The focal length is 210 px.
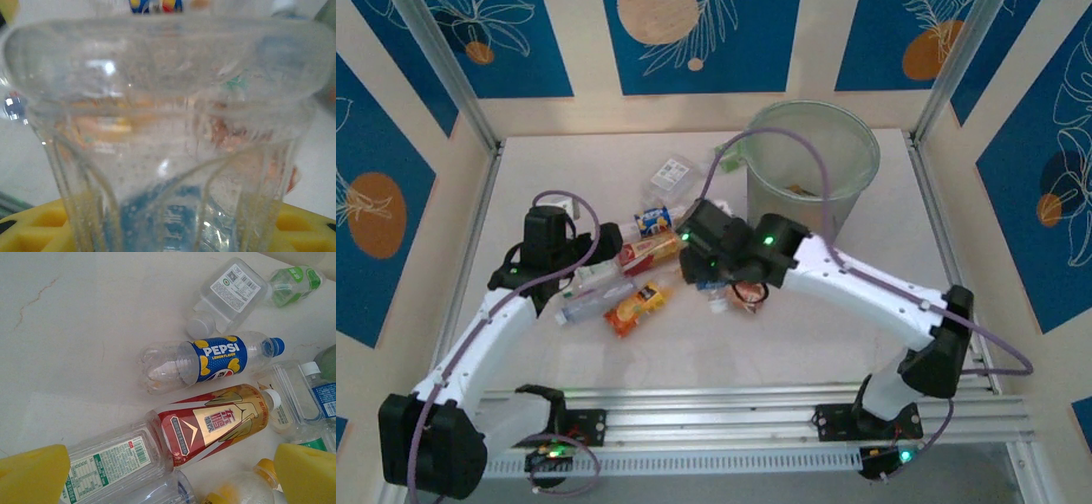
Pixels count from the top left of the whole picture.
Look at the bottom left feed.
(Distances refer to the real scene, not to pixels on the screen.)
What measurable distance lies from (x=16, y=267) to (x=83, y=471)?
283 millimetres

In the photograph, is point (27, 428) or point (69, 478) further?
point (27, 428)

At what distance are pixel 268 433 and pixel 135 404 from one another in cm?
20.5

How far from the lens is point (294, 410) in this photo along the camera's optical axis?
276mm

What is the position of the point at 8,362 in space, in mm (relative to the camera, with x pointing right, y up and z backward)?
(-184, 17, -234)

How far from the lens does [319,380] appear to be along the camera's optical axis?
317 mm

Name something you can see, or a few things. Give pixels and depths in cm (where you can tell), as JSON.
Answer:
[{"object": "blue Pepsi bottle", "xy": [210, 359], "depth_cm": 25.1}, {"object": "flat clear bottle", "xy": [231, 286]}, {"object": "green-printed label", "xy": [107, 465], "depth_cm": 17.7}]

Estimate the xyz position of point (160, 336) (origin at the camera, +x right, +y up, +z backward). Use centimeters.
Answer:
(-1.2, 6.1, -30.9)

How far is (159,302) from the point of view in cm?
33.1

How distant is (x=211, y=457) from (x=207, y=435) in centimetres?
8.1

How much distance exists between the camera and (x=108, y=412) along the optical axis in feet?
0.820

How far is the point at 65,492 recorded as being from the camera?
0.162 meters

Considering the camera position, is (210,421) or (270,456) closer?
(210,421)

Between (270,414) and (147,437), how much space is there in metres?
0.198

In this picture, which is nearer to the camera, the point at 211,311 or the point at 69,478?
the point at 69,478

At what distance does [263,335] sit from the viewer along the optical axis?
0.301 m

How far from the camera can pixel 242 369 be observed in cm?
28.4

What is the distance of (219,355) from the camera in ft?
0.842
